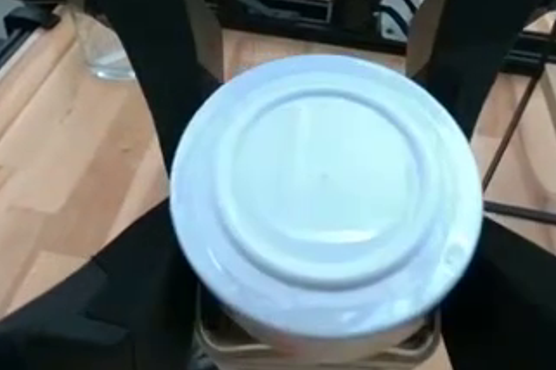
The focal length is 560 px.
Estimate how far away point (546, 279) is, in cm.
7.1
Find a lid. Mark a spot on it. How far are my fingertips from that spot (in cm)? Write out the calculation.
Where the fingertips would meet: at (316, 218), depth ≈ 10.9 cm
Lid: at (326, 194), depth ≈ 8.0 cm
Ahead = object depth - fingertip depth = 8.0 - 10.9 = -2.9 cm
Right of the fingertips ≈ -0.1 cm
Down from the fingertips ≈ -0.8 cm
Straight-line distance = √(ahead² + right² + down²) = √((-2.9)² + (-0.1)² + (-0.8)²) = 3.0 cm
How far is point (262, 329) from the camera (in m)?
0.076
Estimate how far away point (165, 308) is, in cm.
7.0
